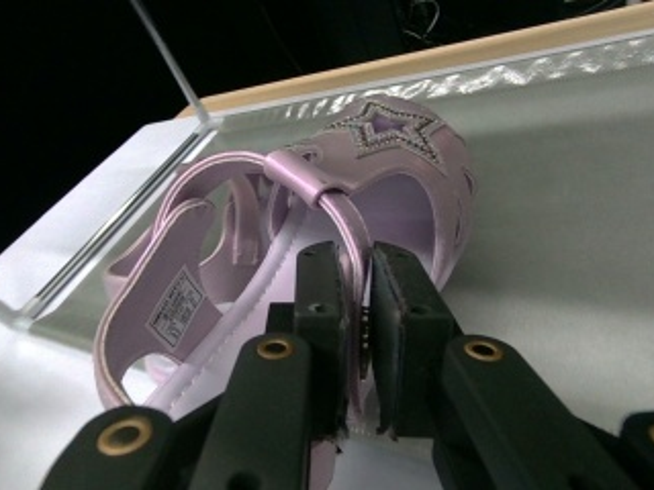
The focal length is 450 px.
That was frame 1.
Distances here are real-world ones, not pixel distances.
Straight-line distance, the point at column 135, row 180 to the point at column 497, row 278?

36.4 centimeters.

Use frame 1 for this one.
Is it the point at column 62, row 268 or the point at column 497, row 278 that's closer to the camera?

The point at column 497, row 278.

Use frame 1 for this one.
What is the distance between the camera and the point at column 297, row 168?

11.1 centimeters.

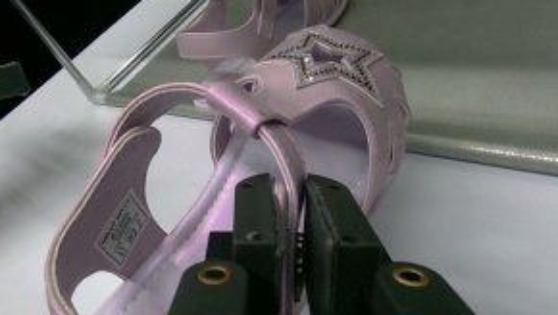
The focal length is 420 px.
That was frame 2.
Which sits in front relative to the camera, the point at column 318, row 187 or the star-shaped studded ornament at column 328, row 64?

The point at column 318, row 187.

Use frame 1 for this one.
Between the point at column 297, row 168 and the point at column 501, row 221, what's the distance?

13.5 centimeters.

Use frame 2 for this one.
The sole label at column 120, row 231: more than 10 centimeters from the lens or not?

Yes.

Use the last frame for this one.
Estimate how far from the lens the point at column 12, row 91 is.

30.6 centimeters.

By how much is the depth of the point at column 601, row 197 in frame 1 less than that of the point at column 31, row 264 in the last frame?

9.1 centimeters.

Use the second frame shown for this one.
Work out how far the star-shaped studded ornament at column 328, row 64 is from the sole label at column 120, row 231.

10.0 centimeters.

